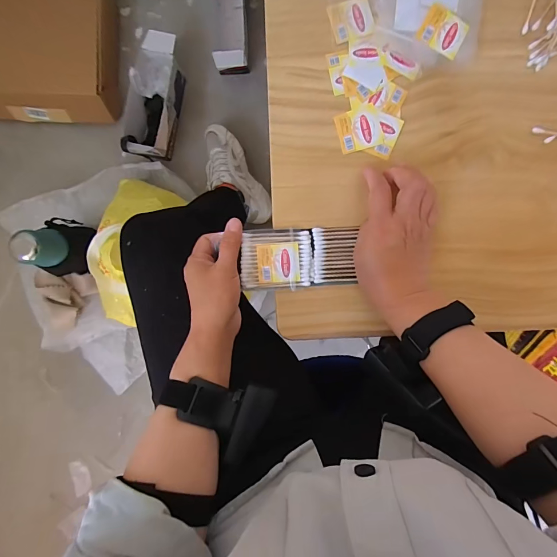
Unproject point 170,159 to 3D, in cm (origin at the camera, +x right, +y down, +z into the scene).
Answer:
(-29.0, -32.1, 88.7)

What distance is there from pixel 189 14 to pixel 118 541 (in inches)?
42.49

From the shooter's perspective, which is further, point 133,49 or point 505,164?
point 133,49

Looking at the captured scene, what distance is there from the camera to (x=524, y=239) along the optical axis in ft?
1.169

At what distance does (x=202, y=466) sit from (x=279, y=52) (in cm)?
40.3

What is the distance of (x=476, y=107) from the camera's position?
0.346m

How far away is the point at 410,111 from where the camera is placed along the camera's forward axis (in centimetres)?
34.4

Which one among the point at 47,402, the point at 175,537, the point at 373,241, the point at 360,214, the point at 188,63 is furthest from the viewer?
the point at 47,402

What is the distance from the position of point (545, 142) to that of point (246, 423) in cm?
41.8

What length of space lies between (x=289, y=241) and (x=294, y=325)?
9.1 cm

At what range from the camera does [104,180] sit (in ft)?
2.756

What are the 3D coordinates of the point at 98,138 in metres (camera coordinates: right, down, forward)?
(-0.505, -0.392, 0.925)

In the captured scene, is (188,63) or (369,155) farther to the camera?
(188,63)

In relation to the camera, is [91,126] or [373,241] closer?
[373,241]

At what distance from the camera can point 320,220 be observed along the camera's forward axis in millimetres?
349

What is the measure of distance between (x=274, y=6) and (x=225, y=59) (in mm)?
484

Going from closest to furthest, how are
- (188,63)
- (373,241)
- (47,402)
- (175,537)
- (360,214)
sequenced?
1. (175,537)
2. (373,241)
3. (360,214)
4. (188,63)
5. (47,402)

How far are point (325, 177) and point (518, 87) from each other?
8.82 inches

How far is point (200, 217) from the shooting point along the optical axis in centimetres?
56.7

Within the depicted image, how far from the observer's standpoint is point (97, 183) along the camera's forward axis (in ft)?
2.754

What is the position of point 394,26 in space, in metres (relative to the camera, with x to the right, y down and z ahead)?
(0.116, -0.252, 0.330)

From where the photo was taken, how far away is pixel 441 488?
18.2cm

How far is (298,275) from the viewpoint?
34.4 centimetres
